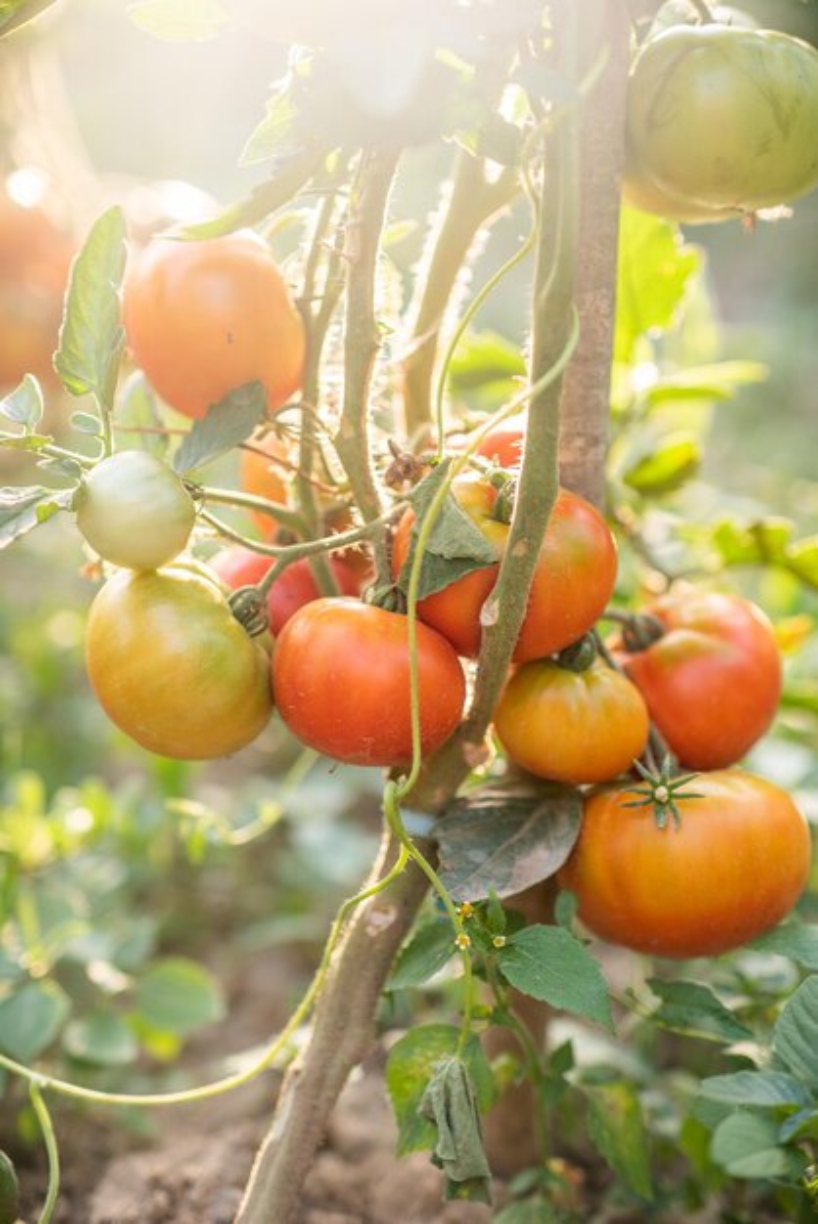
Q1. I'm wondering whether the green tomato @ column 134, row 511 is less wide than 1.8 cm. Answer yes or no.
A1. no

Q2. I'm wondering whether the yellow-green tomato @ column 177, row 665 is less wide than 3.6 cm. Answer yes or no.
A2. no

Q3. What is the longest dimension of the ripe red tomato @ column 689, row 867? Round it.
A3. 9 cm

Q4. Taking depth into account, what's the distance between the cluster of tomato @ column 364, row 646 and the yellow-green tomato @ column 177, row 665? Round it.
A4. 6 cm

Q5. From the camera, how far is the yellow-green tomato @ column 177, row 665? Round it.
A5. 61 cm

